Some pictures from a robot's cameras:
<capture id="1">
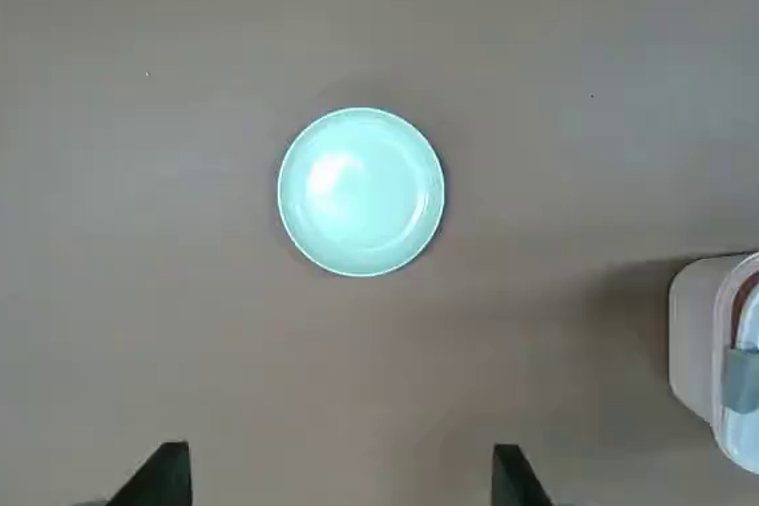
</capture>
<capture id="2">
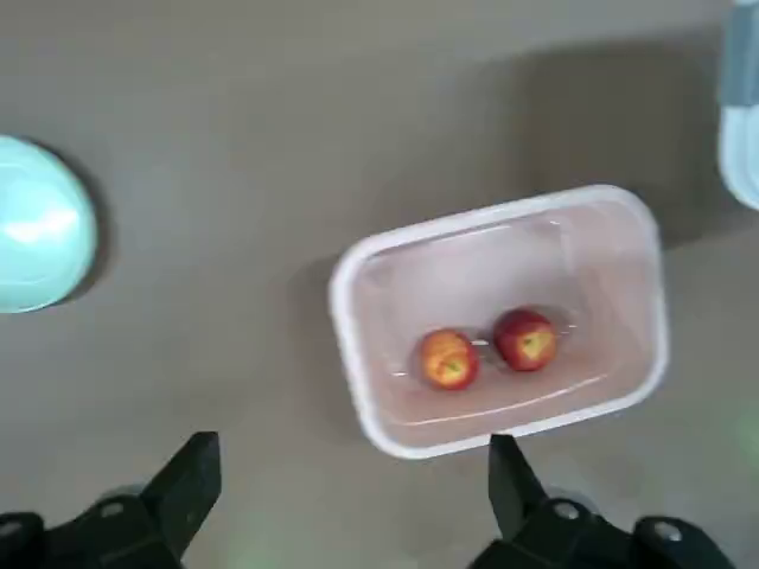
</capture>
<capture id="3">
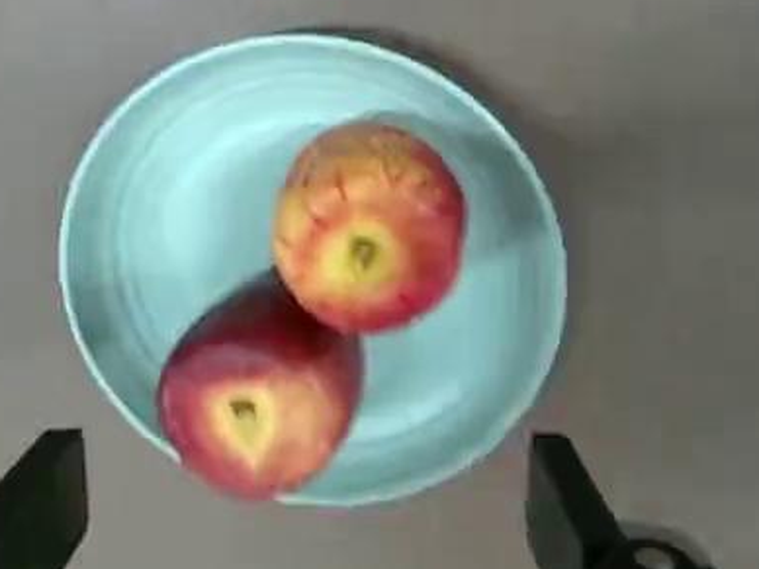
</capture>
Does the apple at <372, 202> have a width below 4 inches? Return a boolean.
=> true
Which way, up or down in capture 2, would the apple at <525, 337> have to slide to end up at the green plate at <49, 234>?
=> up
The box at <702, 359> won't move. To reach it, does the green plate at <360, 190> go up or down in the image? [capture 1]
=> down
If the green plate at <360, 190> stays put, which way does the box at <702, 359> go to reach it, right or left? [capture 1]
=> left
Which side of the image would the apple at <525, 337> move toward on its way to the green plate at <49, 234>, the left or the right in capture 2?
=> left
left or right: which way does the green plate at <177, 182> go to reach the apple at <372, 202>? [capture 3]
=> right
